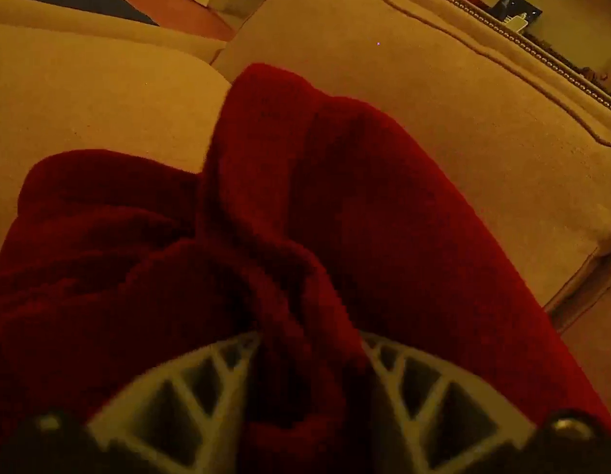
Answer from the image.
Weighing the spot at pixel x=361, y=72 against the spot at pixel x=478, y=5 for camera distance, the nearer is the spot at pixel x=361, y=72.
Weighing the spot at pixel x=398, y=83 against the spot at pixel x=166, y=39 for camera distance, the nearer is the spot at pixel x=398, y=83.
Weighing the spot at pixel x=347, y=221 against the spot at pixel x=150, y=62 for camera distance, the nearer is the spot at pixel x=347, y=221.
Looking through the camera, the spot at pixel x=279, y=280 is about 12.2 centimetres away.
